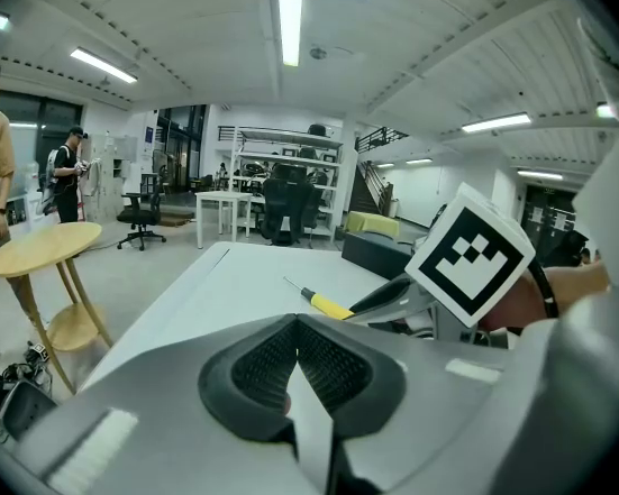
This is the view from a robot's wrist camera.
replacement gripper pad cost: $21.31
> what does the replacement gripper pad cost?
$21.31
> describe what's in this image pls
A wide-angle view from a gripper over a white table with a yellow-handled tool on it, in a workshop-like room with shelves, office chairs, a round wooden table and people at the edges.
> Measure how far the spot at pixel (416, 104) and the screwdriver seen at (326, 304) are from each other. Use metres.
3.85
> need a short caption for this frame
Gripper view of a white worktable in a large workshop
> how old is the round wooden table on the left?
can't tell from a photo
